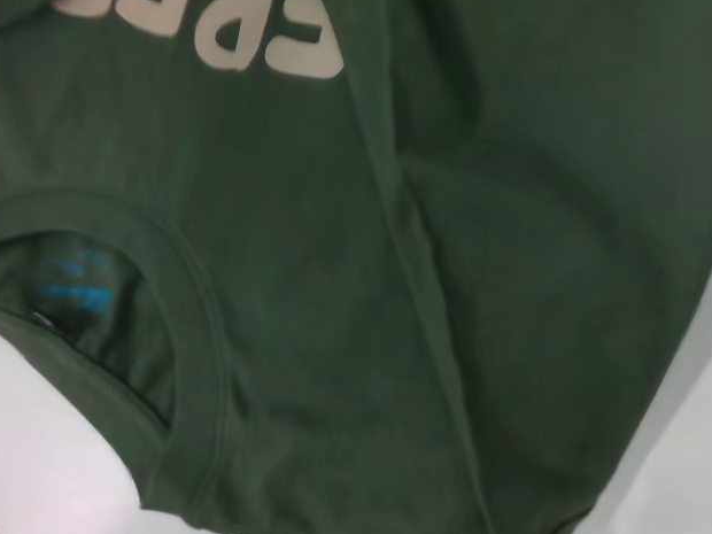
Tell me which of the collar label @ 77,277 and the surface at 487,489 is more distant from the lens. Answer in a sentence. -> Of the collar label @ 77,277 and the surface at 487,489, the more distant from the viewpoint is the collar label @ 77,277.
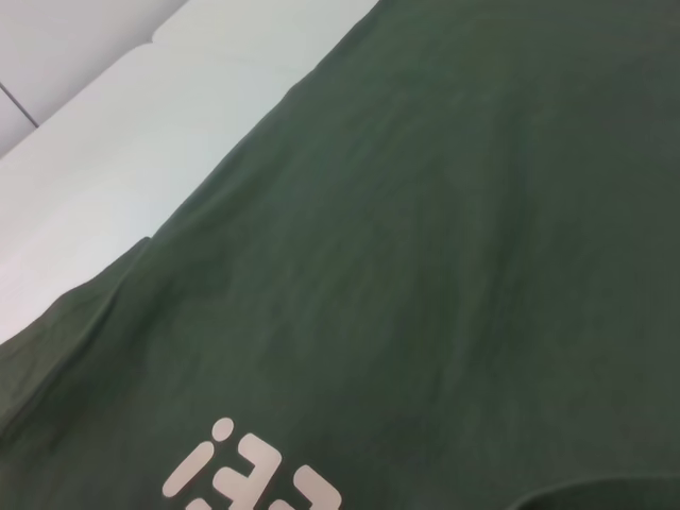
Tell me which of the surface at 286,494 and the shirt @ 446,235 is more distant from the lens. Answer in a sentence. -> Of the surface at 286,494 and the shirt @ 446,235, the more distant from the viewpoint is the shirt @ 446,235.
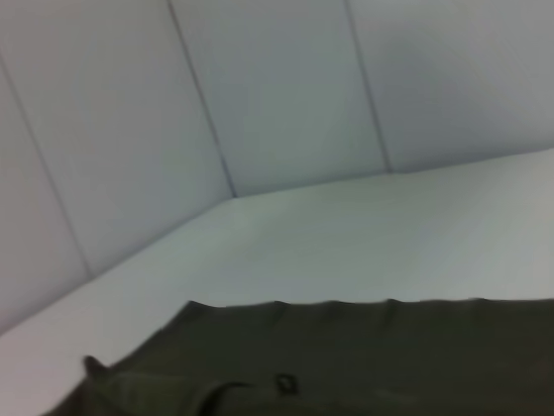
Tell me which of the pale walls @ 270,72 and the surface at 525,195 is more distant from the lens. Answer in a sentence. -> Of the pale walls @ 270,72 and the surface at 525,195, the more distant from the viewpoint is the pale walls @ 270,72.
